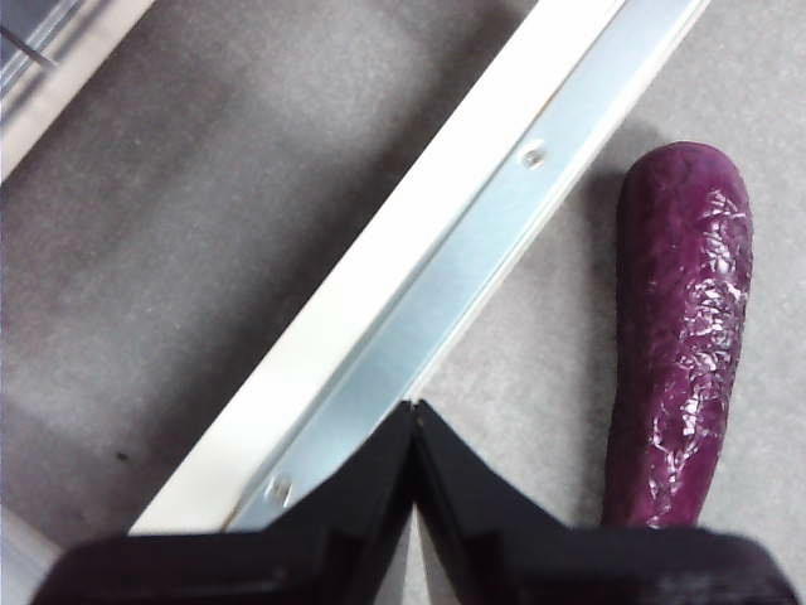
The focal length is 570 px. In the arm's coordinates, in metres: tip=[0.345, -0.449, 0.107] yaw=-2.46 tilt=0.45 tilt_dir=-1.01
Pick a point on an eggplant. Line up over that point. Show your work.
Eggplant: at (680, 328)
Going straight down, the gripper lands at: (402, 403)
Offset right in the image ≈ 0.091 m
Offset up in the image ≈ 0.027 m
Image right, in the arm's axes = (cos(yaw), sin(yaw)) = (cos(-2.46), sin(-2.46)) = (-0.777, -0.630)
Image up, in the arm's axes = (-sin(yaw), cos(yaw)) = (0.630, -0.777)
Move = offset right × image right + offset up × image up = 0.091 × (-0.777, -0.630) + 0.027 × (0.630, -0.777) = (-0.054, -0.078) m
Target = tip + move = (0.345, -0.449) + (-0.054, -0.078) = (0.291, -0.527) m
Distance to move = √((-0.054)² + (-0.078)²) = 0.095 m
Lined up before moving (within 0.02 m)? 0.095 ≥ 0.02, so no
